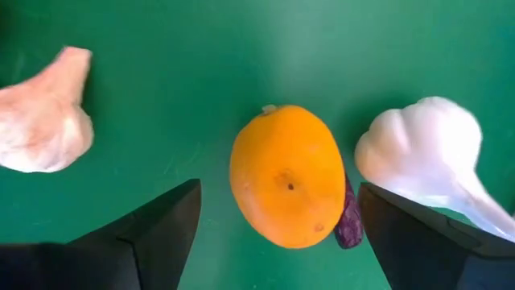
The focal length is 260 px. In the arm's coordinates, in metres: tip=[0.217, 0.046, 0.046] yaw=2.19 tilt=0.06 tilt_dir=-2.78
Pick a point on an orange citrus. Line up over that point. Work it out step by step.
Orange citrus: pixel (287, 175)
Where the gripper would land: (284, 190)
Error right in the picture: about -0.001 m
Error up in the picture: about 0.013 m
Picture right, in the arm's axes = (cos(yaw), sin(yaw)) = (cos(2.19), sin(2.19)) = (-0.580, 0.814)
Picture up, in the arm's axes = (-sin(yaw), cos(yaw)) = (-0.814, -0.580)
Move = error right * picture right + error up * picture up = -0.001 * (-0.580, 0.814) + 0.013 * (-0.814, -0.580) = (-0.010, -0.008) m
Target = tip + move = (0.217, 0.046) + (-0.010, -0.008) = (0.207, 0.038) m
Length of the move = sqrt((-0.010)^2 + (-0.008)^2) = 0.013 m
Lined up already (within 0.02 m)? 0.013 < 0.02, so yes
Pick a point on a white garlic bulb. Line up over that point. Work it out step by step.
White garlic bulb: pixel (426, 153)
Where the gripper would land: (284, 190)
Error right in the picture: about 0.064 m
Error up in the picture: about 0.014 m
Picture right, in the arm's axes = (cos(yaw), sin(yaw)) = (cos(2.19), sin(2.19)) = (-0.580, 0.814)
Picture up, in the arm's axes = (-sin(yaw), cos(yaw)) = (-0.814, -0.580)
Move = error right * picture right + error up * picture up = 0.064 * (-0.580, 0.814) + 0.014 * (-0.814, -0.580) = (-0.049, 0.044) m
Target = tip + move = (0.217, 0.046) + (-0.049, 0.044) = (0.168, 0.090) m
Length of the move = sqrt((-0.049)^2 + 0.044^2) = 0.066 m
Lined up already (within 0.02 m)? 0.066 >= 0.02, so no
